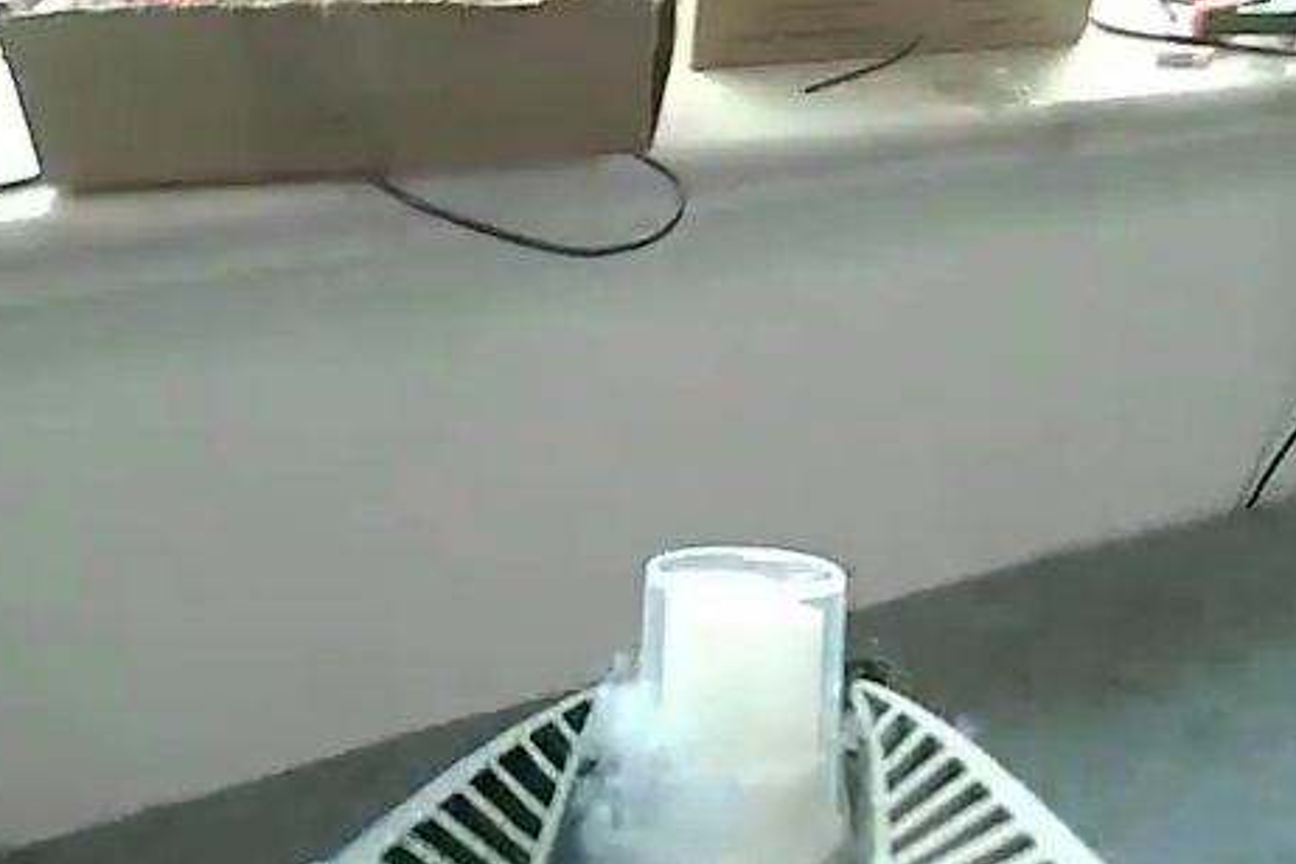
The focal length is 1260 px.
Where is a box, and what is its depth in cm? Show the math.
Pixel: (360, 40)
Opposite edges: (8, 62), (672, 19)
Size in pixels = √((672 - 8)² + (62 - 19)²) = 665 px
True size ≈ 18.2 cm
Depth = focal length × true size / size in pixels = 1260 × 18.2 / 665 = 34.5 cm
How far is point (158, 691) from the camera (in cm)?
50.1
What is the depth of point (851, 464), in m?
0.593
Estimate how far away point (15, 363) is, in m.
0.410
